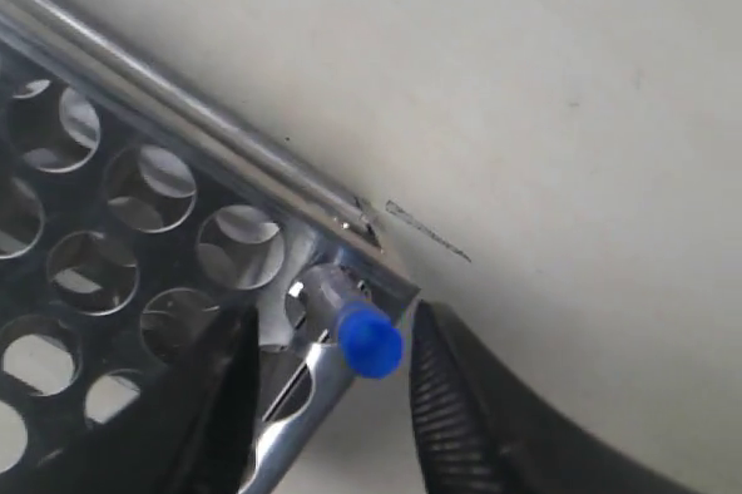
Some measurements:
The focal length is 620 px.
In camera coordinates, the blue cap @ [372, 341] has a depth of 12.2 centimetres.
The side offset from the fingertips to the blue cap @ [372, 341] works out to 0.7 centimetres to the right.
